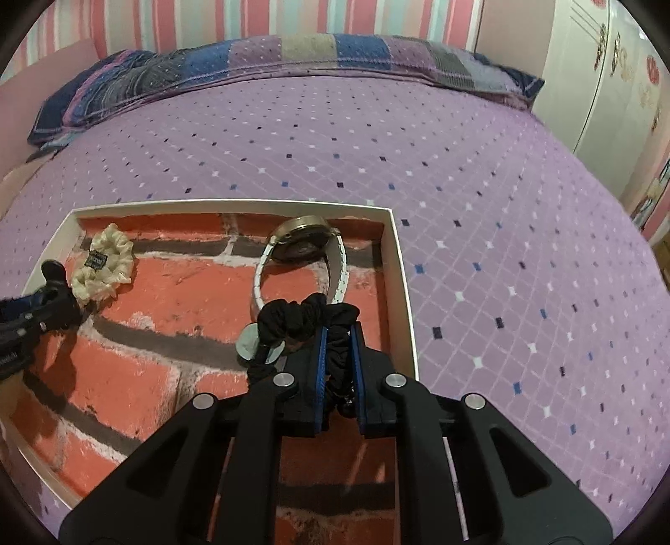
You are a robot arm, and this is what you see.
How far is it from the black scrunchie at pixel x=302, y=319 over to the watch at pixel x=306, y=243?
6.5 centimetres
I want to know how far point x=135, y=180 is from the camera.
24.8 centimetres
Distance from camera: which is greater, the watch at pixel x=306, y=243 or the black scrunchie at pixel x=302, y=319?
the watch
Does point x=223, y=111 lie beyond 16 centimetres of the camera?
yes
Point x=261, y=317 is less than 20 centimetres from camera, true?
yes
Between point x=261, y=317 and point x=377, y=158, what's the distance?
23.7 centimetres
